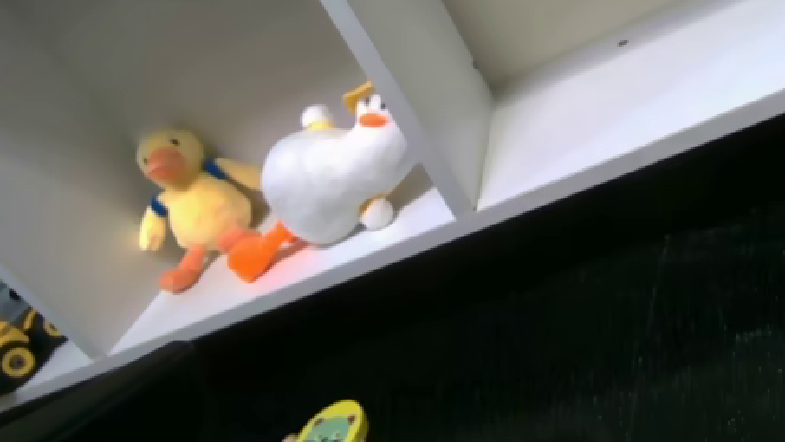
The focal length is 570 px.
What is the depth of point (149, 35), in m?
0.47
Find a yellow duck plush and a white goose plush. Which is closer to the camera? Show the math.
Yellow duck plush: pixel (198, 203), depth ~ 47.3 cm
White goose plush: pixel (333, 169), depth ~ 35.2 cm
Comparison: 35.2 < 47.3
Closer to the camera: white goose plush
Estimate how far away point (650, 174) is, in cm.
43.1
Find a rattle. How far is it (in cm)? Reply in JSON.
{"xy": [330, 441], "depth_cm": 35.1}
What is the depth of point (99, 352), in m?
0.42
